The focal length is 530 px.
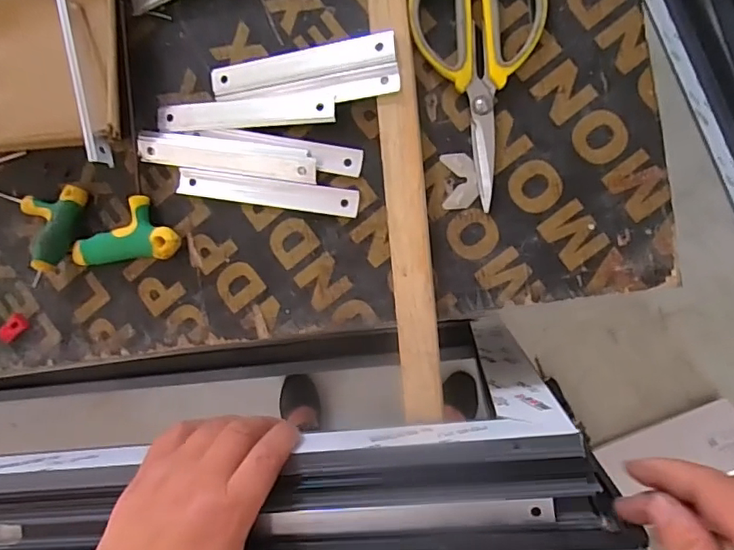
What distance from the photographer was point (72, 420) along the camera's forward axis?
4.758 ft

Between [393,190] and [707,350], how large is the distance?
111.6 centimetres

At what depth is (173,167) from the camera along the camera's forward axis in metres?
0.40

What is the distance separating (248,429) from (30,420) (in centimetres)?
136.7

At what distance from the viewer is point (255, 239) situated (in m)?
0.40

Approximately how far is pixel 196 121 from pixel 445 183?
191mm

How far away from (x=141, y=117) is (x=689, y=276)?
1.18m

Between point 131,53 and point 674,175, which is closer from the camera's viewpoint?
point 131,53

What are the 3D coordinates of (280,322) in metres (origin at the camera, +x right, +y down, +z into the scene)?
(-0.064, 0.035, 0.397)

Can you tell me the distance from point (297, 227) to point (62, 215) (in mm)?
177

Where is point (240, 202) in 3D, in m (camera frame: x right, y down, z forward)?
(-0.094, -0.054, 0.396)

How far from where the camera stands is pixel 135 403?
1504mm

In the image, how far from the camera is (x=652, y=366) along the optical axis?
1172 millimetres

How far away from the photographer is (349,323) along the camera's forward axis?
1.277 feet

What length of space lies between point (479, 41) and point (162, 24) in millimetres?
236

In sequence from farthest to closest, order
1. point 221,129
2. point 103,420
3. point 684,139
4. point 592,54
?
point 103,420
point 684,139
point 221,129
point 592,54

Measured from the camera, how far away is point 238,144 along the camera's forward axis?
0.39m

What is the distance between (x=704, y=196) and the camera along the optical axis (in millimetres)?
1153

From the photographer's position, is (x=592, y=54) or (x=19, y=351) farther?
(x=19, y=351)

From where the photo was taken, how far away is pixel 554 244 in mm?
365

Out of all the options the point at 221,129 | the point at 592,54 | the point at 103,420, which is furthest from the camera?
the point at 103,420

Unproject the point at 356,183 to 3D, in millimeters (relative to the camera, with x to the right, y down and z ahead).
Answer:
(-8, -66, 385)

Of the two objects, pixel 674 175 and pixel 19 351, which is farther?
pixel 674 175
